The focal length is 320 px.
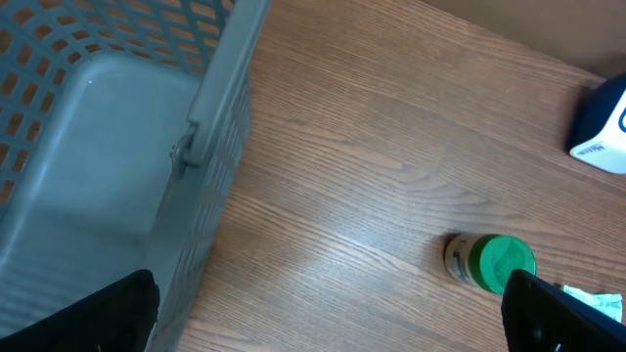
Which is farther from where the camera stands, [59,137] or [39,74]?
[59,137]

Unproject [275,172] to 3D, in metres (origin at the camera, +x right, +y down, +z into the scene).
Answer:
(-0.052, -0.006, 0.428)

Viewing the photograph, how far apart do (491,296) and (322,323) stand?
0.35m

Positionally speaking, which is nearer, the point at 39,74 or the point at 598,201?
the point at 39,74

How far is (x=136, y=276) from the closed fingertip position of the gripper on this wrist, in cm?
4.8

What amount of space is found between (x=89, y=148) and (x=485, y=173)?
21.01 inches

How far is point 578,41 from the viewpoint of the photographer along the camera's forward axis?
0.45m

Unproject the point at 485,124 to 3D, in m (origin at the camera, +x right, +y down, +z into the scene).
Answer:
(0.249, -0.076, 0.460)

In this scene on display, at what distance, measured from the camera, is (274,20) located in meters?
0.47

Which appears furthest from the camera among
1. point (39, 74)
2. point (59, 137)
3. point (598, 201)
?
point (598, 201)

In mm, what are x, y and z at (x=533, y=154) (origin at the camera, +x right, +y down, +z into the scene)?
(319, -33, 458)

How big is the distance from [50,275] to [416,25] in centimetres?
59.4

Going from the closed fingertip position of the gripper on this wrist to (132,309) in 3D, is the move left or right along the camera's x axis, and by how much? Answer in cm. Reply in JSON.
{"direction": "left", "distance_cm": 4.6}

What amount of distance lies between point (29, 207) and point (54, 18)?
22.4 centimetres

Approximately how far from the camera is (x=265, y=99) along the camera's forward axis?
17.48 inches

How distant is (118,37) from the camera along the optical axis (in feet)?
1.23

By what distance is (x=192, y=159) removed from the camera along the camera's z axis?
0.14 meters

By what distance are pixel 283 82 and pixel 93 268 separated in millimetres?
338

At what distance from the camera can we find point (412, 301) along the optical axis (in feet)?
1.35

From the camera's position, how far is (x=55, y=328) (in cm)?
6.0

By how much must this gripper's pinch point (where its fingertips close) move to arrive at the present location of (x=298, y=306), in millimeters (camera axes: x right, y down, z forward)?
(-19, 131, 307)

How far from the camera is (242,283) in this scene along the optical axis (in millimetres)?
402

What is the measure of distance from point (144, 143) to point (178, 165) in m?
0.31

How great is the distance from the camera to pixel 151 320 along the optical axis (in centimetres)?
9.0

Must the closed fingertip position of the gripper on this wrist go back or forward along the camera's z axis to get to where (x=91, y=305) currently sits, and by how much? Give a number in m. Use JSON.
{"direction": "back", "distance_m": 0.026}

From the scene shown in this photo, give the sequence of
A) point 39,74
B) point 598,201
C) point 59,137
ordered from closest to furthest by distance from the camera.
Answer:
point 39,74 < point 59,137 < point 598,201

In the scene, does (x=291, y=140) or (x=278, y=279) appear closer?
(x=278, y=279)
